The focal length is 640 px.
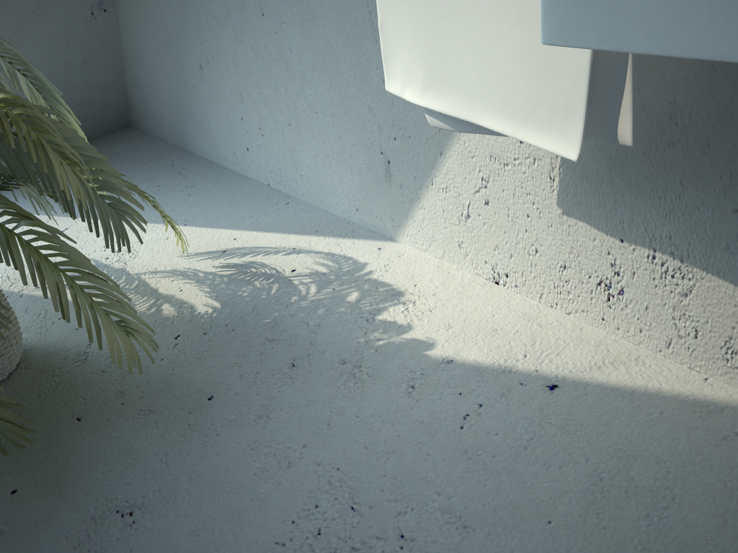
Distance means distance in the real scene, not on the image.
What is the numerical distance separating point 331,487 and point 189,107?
174 centimetres

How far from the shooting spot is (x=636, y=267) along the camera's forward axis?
1.15 m

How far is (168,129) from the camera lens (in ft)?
8.77

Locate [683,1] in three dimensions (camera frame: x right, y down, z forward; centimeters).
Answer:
(24, -21, 49)

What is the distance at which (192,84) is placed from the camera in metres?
2.27

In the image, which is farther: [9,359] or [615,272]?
[9,359]

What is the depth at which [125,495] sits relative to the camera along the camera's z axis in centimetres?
114

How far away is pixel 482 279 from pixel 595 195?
0.42 meters

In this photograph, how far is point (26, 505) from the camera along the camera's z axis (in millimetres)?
1156

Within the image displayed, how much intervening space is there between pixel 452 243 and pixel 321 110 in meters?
0.51

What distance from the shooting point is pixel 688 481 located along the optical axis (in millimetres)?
971

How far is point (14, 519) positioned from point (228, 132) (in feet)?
4.73

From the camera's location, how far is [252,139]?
2.10m

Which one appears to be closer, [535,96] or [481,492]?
[535,96]

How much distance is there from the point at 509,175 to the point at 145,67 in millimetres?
1819

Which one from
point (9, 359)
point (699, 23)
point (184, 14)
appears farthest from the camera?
point (184, 14)

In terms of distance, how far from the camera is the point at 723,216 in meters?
0.97

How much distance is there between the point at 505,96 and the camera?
0.93 metres

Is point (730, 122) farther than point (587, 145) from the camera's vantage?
No

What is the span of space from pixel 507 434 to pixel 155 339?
2.85 ft

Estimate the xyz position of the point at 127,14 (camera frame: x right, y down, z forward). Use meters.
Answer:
(-0.92, -0.99, 2.43)

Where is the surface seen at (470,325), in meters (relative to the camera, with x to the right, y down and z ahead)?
(0.22, 0.10, 1.37)

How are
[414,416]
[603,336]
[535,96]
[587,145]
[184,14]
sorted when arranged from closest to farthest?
[535,96] → [587,145] → [414,416] → [603,336] → [184,14]
